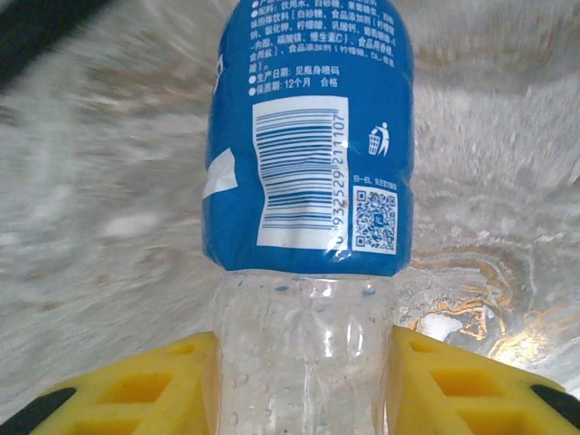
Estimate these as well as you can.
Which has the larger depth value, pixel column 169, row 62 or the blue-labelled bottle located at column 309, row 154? Pixel column 169, row 62, by depth.
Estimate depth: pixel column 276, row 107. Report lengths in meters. About 0.078 m from the camera.
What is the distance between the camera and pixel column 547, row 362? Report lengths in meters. Its depth is about 0.187 m.
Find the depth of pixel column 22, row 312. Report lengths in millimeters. Looks like 197 mm.
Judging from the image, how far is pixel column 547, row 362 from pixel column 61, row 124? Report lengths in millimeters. It comes to 303 mm.
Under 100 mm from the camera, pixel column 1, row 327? nope
